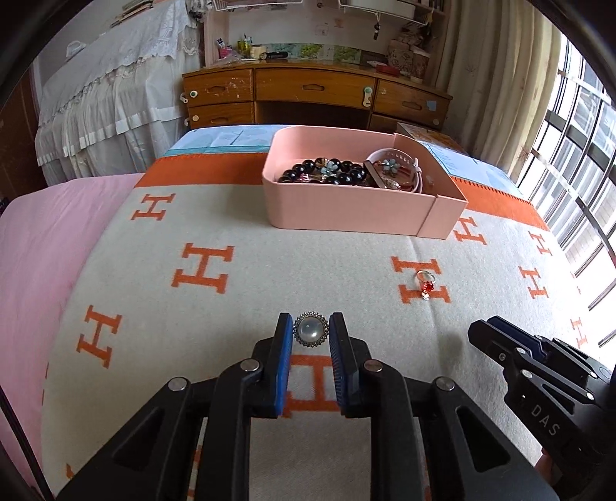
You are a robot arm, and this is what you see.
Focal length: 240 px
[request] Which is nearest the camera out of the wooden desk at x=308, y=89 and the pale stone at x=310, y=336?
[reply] pale stone
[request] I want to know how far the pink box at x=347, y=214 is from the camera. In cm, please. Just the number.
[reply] 18.7
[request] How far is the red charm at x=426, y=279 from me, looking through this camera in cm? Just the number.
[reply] 17.5
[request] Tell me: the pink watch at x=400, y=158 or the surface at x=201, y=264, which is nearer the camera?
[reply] surface at x=201, y=264
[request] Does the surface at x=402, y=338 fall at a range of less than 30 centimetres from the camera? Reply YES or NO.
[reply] YES.
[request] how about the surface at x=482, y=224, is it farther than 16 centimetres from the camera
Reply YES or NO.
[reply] YES.
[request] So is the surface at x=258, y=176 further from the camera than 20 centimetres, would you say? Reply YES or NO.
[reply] YES.
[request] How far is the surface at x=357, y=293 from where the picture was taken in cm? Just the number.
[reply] 16.6
